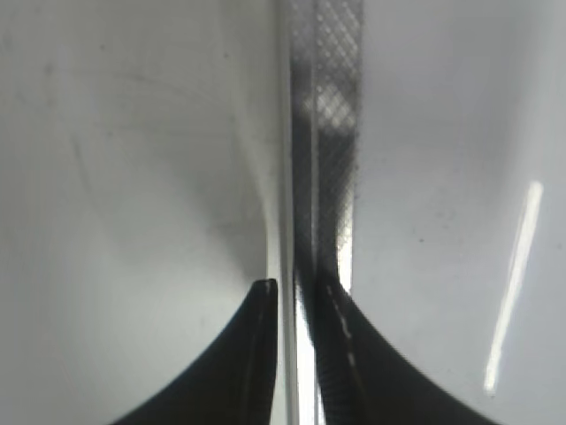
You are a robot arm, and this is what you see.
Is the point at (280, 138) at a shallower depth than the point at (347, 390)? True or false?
false
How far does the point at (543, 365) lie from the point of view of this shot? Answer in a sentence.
I'd estimate 6.0 inches.
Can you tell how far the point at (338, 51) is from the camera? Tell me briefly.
About 3.7 inches.
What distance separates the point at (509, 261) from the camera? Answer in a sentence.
The depth is 5.1 inches.
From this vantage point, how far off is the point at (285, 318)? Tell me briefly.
4.8 inches.
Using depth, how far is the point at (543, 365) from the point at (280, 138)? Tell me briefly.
4.9 inches
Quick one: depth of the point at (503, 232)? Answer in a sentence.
It's 4.9 inches away.
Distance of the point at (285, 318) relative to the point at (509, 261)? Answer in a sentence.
The distance is about 2.7 inches.
